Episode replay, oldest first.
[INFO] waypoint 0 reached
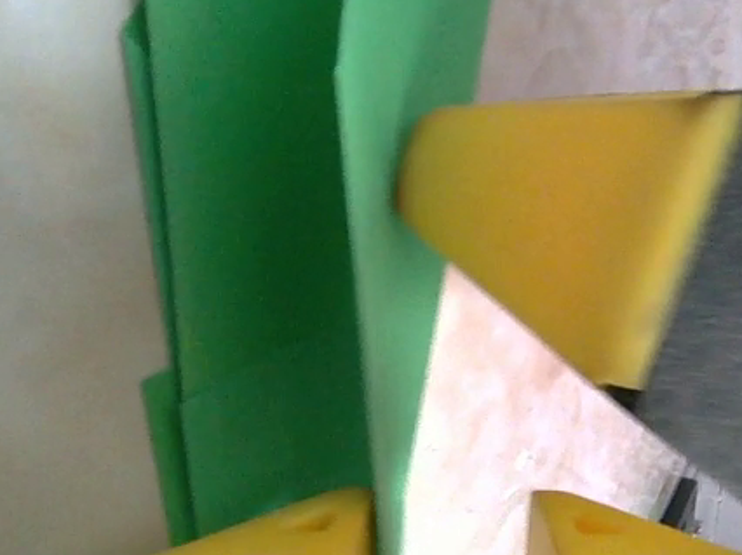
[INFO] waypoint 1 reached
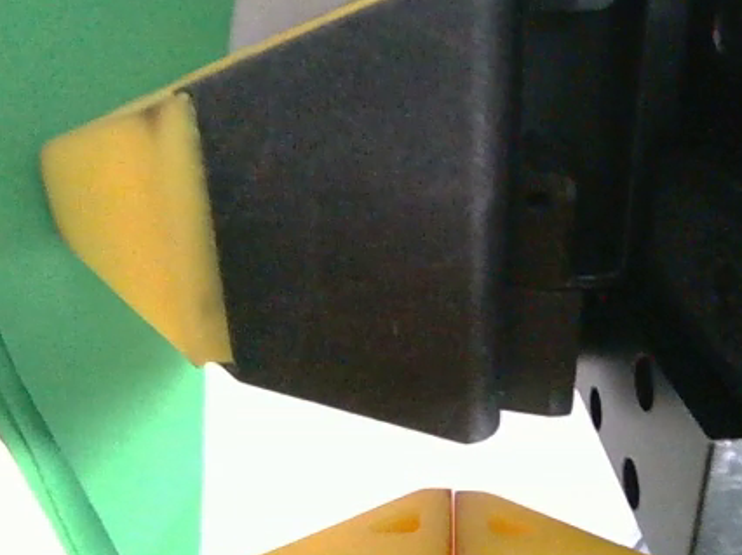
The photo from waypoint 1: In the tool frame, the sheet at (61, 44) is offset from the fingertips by 5.7cm left, 5.9cm up and 3.3cm forward.
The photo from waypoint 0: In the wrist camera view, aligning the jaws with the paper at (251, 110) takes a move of 2.7cm left and 5.2cm up.
